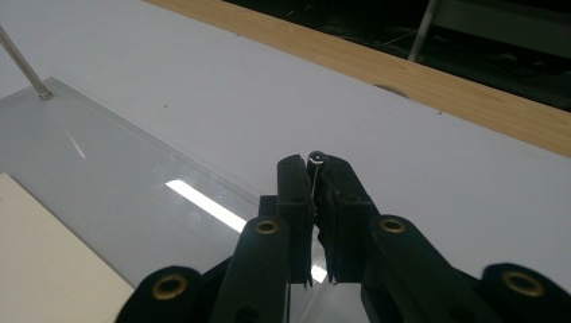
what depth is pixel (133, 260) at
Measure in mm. 135 millimeters
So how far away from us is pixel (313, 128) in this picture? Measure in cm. 20.2 centimeters
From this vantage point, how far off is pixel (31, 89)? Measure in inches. 8.5 inches
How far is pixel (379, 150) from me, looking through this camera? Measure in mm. 191 millimeters
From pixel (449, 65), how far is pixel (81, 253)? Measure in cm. 177.5 centimeters
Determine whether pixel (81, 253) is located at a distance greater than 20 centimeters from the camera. No
